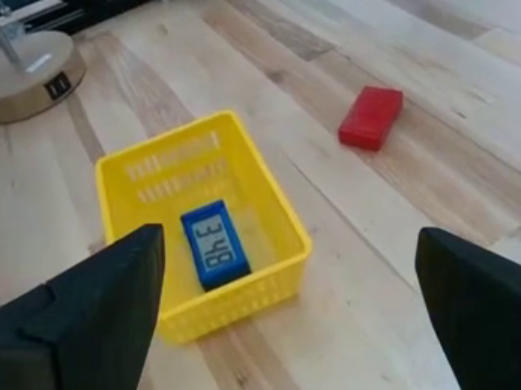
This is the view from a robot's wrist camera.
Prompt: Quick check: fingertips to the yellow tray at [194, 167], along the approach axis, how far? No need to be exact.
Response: 11 inches

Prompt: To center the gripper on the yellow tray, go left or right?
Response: Left

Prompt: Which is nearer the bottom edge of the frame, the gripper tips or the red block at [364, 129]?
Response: The gripper tips

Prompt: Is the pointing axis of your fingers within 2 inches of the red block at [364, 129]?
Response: No

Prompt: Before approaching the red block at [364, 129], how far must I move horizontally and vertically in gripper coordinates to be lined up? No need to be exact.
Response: 3 inches right, 2 inches down

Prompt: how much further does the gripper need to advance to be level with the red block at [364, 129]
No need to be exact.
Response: 11 inches

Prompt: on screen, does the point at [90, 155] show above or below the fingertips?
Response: Above

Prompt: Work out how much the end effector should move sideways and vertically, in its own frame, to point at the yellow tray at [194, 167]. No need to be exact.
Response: 2 inches left, 3 inches down

